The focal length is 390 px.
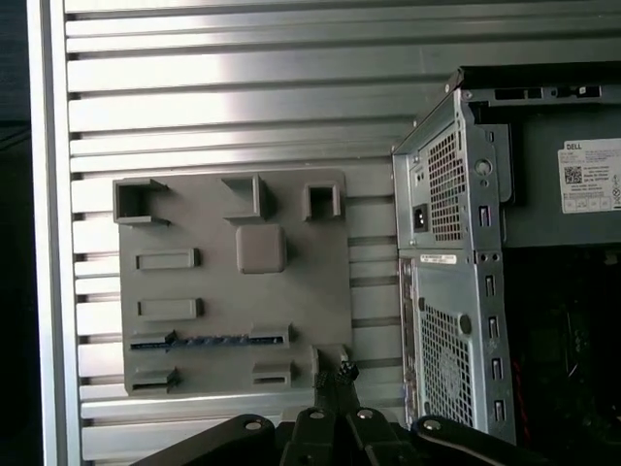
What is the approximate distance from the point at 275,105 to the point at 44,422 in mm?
379

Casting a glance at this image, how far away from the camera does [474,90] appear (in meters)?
0.213

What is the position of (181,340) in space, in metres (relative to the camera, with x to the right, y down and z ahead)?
(-0.120, 0.096, 0.362)

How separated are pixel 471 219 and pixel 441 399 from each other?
143 mm

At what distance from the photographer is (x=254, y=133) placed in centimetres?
37.8

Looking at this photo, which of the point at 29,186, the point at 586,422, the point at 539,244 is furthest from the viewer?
the point at 29,186

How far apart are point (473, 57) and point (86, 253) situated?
0.433 metres

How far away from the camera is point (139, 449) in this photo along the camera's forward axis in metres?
0.366

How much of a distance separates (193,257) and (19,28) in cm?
136.1

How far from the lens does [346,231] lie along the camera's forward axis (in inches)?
14.80

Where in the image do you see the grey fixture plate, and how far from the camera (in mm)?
[291,291], 368 mm

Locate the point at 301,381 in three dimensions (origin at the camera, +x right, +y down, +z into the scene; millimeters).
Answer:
(-7, 136, 366)

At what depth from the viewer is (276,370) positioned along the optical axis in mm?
347

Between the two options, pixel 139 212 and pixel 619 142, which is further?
pixel 139 212

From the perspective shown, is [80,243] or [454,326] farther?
[80,243]

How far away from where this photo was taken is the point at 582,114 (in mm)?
224

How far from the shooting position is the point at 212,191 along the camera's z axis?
36.9cm

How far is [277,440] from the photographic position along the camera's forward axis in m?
0.112
